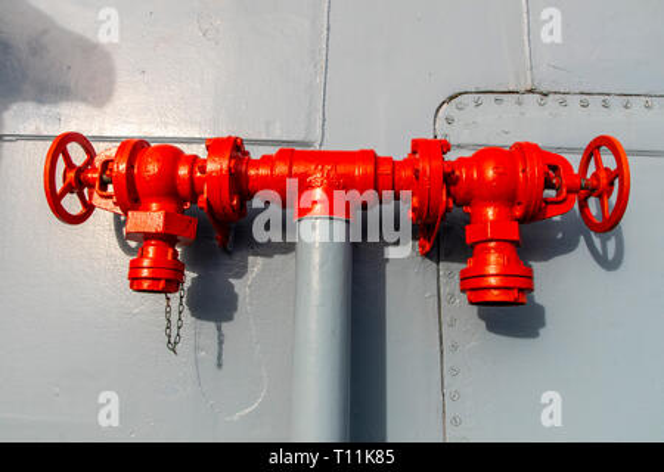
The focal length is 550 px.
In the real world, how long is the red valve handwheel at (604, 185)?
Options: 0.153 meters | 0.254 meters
0.153 meters
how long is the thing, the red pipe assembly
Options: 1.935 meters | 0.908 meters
0.908 meters
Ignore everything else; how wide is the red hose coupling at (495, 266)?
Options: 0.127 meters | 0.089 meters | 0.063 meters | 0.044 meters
0.127 meters
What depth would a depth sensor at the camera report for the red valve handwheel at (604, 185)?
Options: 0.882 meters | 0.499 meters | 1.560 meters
0.882 meters
